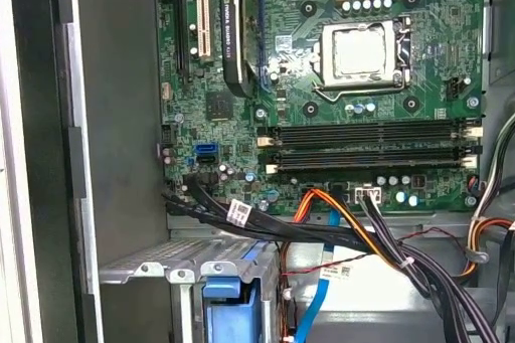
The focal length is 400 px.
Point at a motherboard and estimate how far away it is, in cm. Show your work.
Pixel: (339, 86)
Edge pixels: (161, 97), (482, 97)
Size in the image = 482 - 161 = 321 px
Real size ≈ 24.5 cm
Distance = focal length × real size / size in the image = 400 × 24.5 / 321 = 30.5 cm
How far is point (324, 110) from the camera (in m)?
0.308
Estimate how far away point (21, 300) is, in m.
0.385
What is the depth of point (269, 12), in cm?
30.7
